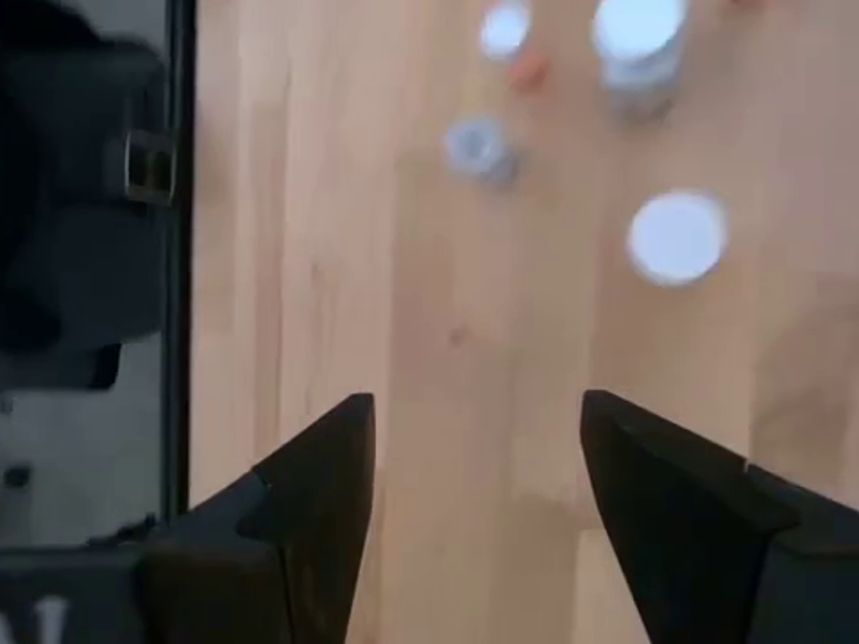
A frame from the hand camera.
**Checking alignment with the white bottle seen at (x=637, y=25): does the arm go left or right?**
I'm going with right.

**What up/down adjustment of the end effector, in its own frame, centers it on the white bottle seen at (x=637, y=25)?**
It's 9.1 centimetres up in the gripper's frame.

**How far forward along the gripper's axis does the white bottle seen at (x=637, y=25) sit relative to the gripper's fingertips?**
About 20.7 centimetres.

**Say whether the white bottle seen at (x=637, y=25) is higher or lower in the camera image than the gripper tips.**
The white bottle seen at (x=637, y=25) is higher in the camera image.

